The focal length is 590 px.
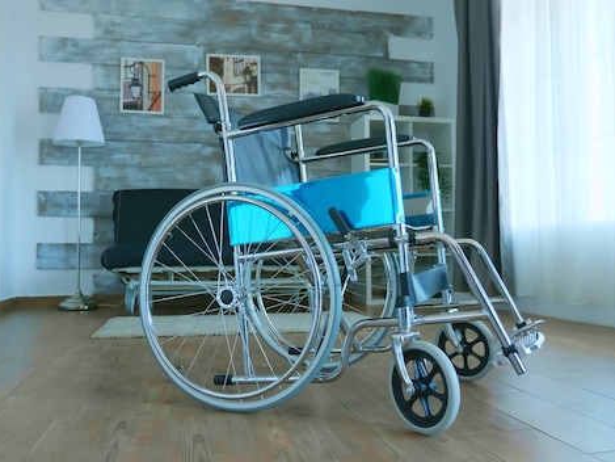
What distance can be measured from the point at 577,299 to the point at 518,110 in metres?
1.05

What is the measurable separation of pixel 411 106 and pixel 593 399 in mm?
3236

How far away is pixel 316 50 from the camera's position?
13.6ft

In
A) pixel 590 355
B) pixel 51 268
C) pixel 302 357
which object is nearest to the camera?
pixel 302 357

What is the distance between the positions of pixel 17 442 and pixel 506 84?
2919 millimetres

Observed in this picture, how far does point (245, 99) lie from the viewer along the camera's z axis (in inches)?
159

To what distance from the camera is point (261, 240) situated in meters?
1.27

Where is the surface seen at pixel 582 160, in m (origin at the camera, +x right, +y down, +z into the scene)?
(1.22, -0.31, 2.59)

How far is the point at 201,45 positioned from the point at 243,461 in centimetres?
358

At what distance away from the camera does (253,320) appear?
1.47 metres

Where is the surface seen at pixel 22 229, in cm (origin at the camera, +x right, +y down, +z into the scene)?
(-182, -1, 378)

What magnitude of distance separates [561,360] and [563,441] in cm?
83

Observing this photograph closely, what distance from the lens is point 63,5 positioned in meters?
3.90

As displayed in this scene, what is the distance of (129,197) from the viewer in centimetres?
368

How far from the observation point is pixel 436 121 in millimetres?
3829

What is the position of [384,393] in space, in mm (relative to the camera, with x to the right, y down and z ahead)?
(177, 371, 1346)

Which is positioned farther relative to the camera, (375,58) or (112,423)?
(375,58)

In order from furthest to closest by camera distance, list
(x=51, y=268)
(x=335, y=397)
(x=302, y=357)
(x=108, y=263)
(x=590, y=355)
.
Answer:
(x=51, y=268), (x=108, y=263), (x=590, y=355), (x=335, y=397), (x=302, y=357)

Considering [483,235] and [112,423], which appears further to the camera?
[483,235]

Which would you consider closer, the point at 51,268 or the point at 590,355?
the point at 590,355

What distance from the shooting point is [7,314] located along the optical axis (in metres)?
3.30

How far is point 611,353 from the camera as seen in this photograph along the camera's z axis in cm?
183

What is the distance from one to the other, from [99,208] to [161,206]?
1.61ft
